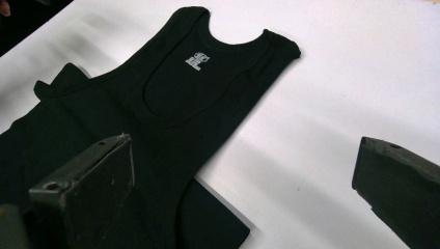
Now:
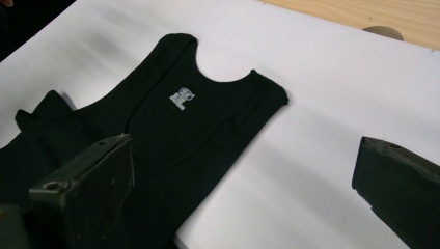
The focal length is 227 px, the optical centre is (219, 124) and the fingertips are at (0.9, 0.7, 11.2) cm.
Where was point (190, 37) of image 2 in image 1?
[202, 9]
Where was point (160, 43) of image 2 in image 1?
[173, 16]
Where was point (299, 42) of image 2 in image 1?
[308, 5]
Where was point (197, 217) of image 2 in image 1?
[218, 159]
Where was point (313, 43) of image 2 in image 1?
[322, 5]
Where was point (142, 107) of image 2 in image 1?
[159, 71]
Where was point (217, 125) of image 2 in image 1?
[233, 79]
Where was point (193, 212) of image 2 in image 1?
[213, 154]
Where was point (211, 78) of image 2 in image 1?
[225, 41]
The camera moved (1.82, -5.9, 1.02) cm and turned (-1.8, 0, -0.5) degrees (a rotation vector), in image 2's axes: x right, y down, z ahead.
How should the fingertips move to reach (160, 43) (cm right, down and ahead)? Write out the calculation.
Match in image 1: (173, 16)
Lens distortion: small
Without the rotation = (173, 16) rotated by (1.8, 0, 0.5) degrees = (173, 7)
Disparity in y = 7 - 43 = -36 px
Pixels from centre = 7 - 124 = -117 px
Depth = (focal length × move down - pixels from centre × move ahead) / disparity = (227 × (-5.9) - (-117) × 1.02) / (-36) = (-1339.3 - (-119.34)) / (-36) = -1219.96 / (-36) = 33.9 cm
Right of the camera ≈ -9.0 cm
Down from the camera ≈ -12.3 cm
From the fingertips = (right, down, depth) - fingertips = (-9.0, -12.3, 33.9) - (0.9, 0.7, 11.2) = (-9.9, -13.0, 22.7) cm
Between the fingers? no
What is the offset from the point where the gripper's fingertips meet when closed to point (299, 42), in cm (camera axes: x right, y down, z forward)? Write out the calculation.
Match in image 1: (308, 5)
Lens distortion: small
Without the rotation = (308, 5) rotated by (1.8, 0, 0.5) degrees = (311, -3)
Disparity in y = -3 - 42 = -45 px
Pixels from centre = -3 - 124 = -127 px
Depth = (focal length × move down - pixels from centre × move ahead) / disparity = (227 × (-5.9) - (-127) × 1.02) / (-45) = (-1339.3 - (-129.54)) / (-45) = -1209.76 / (-45) = 26.9 cm
Right of the camera ≈ 9.5 cm
Down from the camera ≈ -9.9 cm
From the fingertips = (right, down, depth) - fingertips = (9.5, -9.9, 26.9) - (0.9, 0.7, 11.2) = (8.6, -10.6, 15.7) cm
Between the fingers? no
